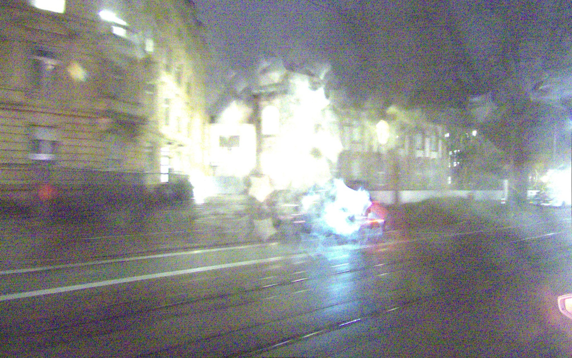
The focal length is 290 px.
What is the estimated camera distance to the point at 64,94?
14.9 m

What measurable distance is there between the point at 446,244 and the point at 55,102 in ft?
59.1

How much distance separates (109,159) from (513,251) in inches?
736

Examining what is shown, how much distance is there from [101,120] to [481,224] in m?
18.3

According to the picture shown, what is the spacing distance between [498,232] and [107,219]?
1290cm

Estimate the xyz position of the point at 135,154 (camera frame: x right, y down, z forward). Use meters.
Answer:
(-9.21, -1.56, 17.75)

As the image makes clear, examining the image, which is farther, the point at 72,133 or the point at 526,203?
the point at 526,203

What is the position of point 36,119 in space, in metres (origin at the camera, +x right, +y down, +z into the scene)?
(-12.25, -2.86, 14.28)

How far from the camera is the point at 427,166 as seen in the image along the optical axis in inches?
1201

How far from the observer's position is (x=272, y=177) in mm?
17990

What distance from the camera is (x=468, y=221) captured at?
12402 mm

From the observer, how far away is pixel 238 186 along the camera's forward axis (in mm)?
35042

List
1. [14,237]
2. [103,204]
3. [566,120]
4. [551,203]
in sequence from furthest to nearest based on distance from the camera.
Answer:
1. [566,120]
2. [551,203]
3. [103,204]
4. [14,237]

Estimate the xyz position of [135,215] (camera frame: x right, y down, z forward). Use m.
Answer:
(-6.01, 1.30, 11.53)

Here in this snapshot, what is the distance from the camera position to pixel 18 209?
11.4 meters

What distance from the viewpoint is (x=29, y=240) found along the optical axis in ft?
24.3

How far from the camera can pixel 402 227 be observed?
11483 mm

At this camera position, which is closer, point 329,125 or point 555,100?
point 555,100

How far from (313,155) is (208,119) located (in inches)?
806

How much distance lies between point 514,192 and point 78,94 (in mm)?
26481

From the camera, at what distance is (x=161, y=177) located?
72.4 feet

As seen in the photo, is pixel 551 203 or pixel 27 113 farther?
pixel 551 203

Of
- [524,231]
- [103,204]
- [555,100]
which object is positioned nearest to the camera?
[524,231]
